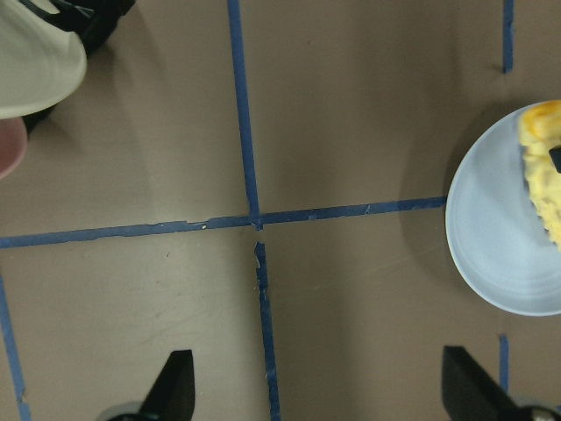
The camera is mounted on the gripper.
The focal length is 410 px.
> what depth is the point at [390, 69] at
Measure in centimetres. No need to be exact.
It's 37 cm away.
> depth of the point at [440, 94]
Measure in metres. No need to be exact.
The point at [440, 94] sits about 0.37 m away.
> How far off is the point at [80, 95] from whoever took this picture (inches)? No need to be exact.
14 in or so.
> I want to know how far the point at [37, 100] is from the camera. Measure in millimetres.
254 mm, roughly.
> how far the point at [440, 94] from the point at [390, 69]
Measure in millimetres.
Best guess: 52 mm.
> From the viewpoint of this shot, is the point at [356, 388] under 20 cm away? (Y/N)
N
